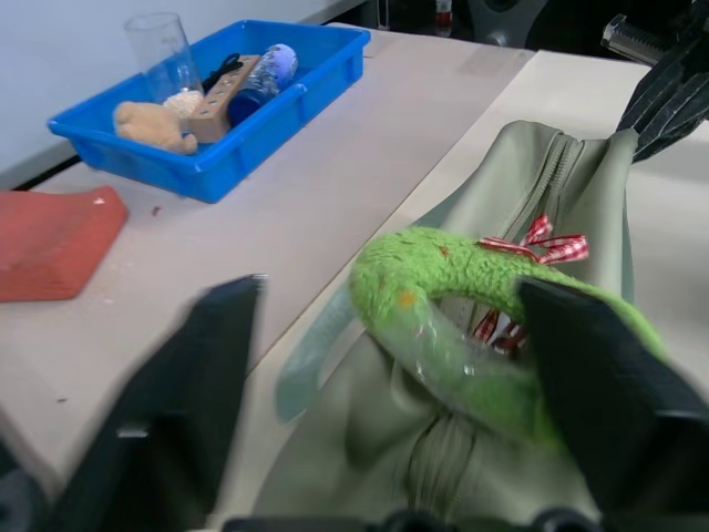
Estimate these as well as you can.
### Find the distance between the surface at (73,395) and the camera.
About 313 millimeters

### Need the farther of the surface at (521,403) and the surface at (665,488) from the camera.
The surface at (521,403)

### I'd like the distance from the camera to the surface at (684,88).
About 186 millimeters

### From the camera, how far is the surface at (458,354)?
About 102 millimeters

### Need to know how much deeper the surface at (363,375) is than the surface at (238,354).
About 38 millimeters

